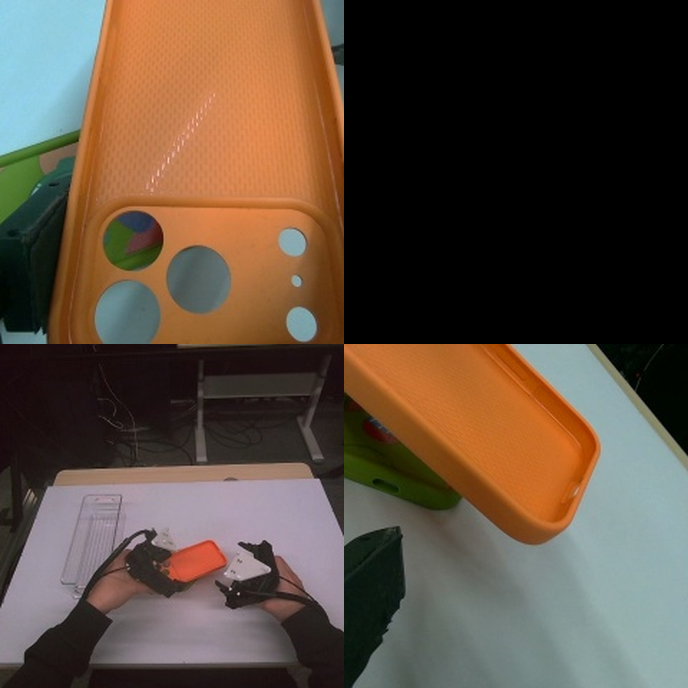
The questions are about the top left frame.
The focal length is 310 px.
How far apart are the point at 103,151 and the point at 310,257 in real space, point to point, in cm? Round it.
6 cm
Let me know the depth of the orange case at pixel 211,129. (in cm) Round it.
9 cm
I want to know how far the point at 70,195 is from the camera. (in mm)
79 mm
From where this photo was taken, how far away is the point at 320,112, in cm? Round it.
9 cm
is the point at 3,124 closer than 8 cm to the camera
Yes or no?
No
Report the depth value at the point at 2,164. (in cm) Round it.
16 cm
